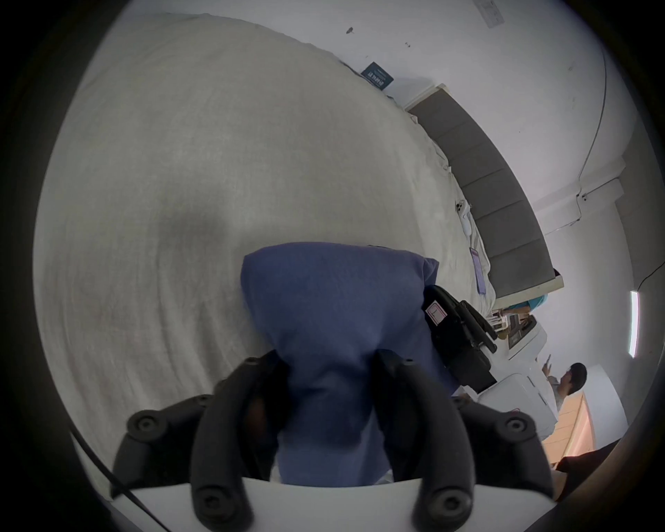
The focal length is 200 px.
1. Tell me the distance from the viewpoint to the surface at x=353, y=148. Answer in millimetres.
246 mm
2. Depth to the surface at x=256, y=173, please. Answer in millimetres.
134 mm
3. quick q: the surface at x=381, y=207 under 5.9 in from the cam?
no
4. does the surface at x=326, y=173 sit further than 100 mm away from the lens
yes
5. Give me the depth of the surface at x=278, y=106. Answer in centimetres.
17 cm
